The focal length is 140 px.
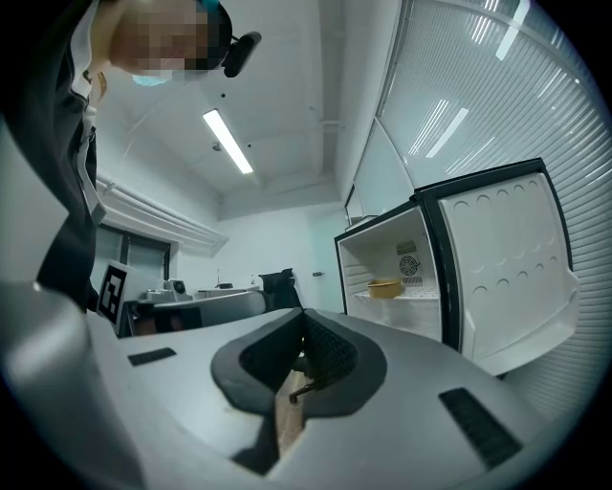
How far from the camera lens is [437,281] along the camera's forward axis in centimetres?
25.3

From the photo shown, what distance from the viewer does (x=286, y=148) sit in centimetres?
266.1

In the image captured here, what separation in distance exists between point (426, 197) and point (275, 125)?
279.4cm

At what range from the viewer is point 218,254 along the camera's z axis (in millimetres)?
3067

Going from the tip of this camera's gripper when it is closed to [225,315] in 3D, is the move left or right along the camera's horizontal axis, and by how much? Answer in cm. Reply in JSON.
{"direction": "left", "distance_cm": 5.4}

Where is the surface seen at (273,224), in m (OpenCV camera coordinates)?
(-0.747, -0.349, 3.151)

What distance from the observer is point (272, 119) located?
1.989 metres

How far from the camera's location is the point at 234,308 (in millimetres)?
98

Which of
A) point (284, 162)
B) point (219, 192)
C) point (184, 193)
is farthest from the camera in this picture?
point (219, 192)

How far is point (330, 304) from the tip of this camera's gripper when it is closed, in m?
2.833

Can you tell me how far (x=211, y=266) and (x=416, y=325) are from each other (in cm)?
369.3

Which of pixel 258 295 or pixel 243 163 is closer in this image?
pixel 258 295

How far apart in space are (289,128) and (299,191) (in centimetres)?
140.2

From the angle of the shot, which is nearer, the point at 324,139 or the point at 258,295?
the point at 258,295

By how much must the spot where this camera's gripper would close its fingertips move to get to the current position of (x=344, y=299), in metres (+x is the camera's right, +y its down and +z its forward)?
(0.169, 0.198, 0.473)

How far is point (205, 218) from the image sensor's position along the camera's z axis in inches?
112.39

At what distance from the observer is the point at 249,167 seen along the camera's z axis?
218.9cm

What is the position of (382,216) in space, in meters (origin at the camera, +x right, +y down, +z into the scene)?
(0.233, -0.072, 0.414)

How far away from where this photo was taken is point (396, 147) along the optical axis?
95.3 centimetres

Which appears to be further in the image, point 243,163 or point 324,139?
point 324,139

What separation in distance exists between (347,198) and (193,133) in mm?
3069

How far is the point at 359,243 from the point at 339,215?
2560 mm

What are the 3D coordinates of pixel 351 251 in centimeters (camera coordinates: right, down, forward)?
(20.3, 5.0, 63.5)

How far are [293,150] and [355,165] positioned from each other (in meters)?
1.508

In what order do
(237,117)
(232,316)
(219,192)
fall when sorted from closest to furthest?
1. (232,316)
2. (237,117)
3. (219,192)

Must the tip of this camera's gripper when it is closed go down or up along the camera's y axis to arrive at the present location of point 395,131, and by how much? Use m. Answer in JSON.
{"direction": "up", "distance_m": 0.932}

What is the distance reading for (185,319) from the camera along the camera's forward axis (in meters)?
0.080
